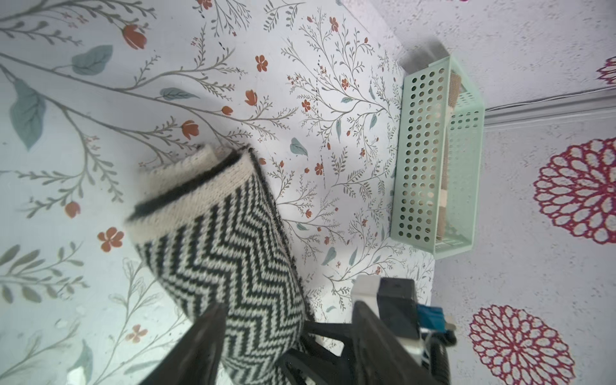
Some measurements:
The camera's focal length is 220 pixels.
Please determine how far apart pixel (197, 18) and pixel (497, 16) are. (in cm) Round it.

Approximately 44 centimetres.

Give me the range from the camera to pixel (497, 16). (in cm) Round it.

Close to 33 centimetres.

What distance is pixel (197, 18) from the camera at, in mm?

The camera is 194 millimetres from pixel (197, 18).

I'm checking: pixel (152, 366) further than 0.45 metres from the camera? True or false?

false

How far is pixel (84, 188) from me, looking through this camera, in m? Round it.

About 0.16 metres.

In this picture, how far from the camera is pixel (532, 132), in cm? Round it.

Roughly 53 centimetres from the viewpoint.

